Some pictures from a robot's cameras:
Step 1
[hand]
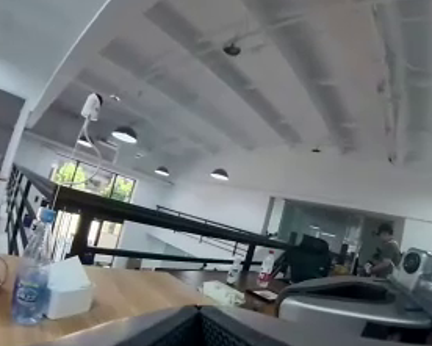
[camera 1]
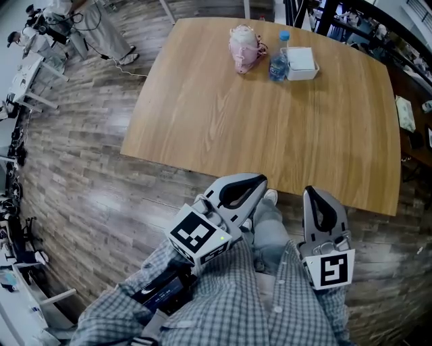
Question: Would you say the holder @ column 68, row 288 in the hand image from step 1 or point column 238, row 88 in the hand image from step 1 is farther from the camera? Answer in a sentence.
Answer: That's point column 238, row 88 in the hand image from step 1.

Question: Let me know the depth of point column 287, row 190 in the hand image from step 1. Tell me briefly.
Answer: Roughly 6.19 m from the viewpoint.

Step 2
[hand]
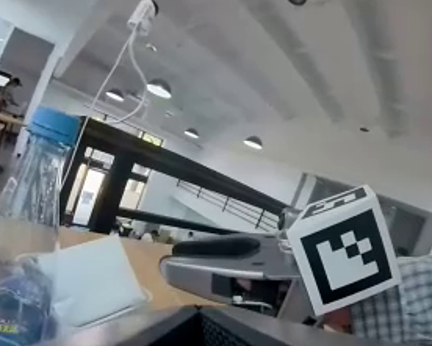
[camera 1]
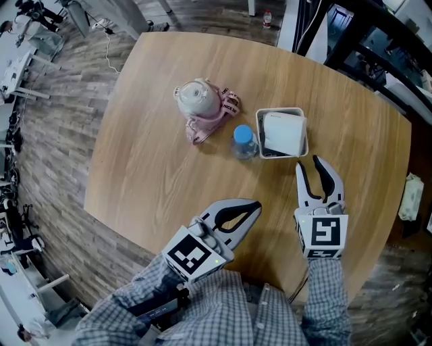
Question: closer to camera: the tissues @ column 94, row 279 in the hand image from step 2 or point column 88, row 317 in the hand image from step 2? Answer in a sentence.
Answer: Point column 88, row 317 in the hand image from step 2 is nearer the lens.

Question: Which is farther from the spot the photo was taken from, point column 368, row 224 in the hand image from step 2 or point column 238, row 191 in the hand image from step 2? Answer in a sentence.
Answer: Point column 238, row 191 in the hand image from step 2, it's more distant.

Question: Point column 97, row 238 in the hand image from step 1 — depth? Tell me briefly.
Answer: About 7.16 m from the camera.

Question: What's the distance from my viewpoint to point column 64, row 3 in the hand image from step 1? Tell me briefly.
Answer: 2.97 m, roughly.

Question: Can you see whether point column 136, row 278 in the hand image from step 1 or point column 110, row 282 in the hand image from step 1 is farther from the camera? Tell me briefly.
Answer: Point column 136, row 278 in the hand image from step 1.

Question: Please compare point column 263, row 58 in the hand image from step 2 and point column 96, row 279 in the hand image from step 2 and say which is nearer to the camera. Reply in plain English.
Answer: Closer: point column 96, row 279 in the hand image from step 2

